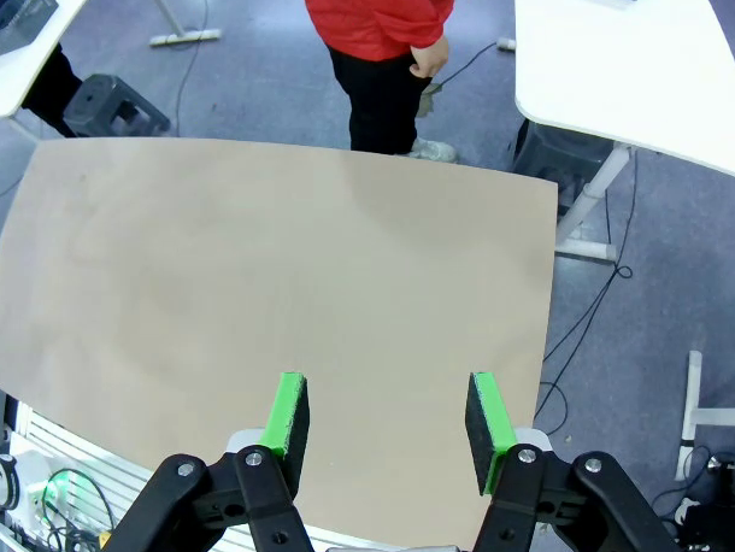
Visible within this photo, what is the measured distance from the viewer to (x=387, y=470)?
57.8cm

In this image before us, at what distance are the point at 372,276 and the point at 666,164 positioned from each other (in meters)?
1.68

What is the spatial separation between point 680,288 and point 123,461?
1.92 meters

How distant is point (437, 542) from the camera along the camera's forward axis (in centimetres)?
53.7

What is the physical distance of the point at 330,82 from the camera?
6.103 ft

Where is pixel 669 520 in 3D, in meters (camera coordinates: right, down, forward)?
(1.159, 0.930, 1.190)

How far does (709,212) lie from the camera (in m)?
1.49

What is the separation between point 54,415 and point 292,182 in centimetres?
64.0

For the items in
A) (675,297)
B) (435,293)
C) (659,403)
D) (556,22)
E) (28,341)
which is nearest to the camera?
(435,293)

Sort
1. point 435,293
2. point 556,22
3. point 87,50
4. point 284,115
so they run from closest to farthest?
point 435,293, point 556,22, point 284,115, point 87,50

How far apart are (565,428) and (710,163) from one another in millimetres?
1037

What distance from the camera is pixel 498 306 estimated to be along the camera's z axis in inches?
24.54

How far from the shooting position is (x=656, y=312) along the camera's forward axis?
142.0 centimetres

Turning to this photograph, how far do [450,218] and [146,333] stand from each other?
21.29 inches

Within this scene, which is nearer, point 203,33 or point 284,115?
point 284,115

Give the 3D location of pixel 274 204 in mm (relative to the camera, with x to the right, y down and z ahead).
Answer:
(-156, -120, 713)

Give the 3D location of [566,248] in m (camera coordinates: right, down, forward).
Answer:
(0.740, -0.104, 1.507)

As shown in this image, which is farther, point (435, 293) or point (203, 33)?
point (203, 33)

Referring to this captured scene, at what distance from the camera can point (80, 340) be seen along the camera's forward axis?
0.69 metres

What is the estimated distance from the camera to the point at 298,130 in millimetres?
1806

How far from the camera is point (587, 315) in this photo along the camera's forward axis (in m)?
1.45

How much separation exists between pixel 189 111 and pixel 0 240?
1.35 metres

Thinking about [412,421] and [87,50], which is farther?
[87,50]
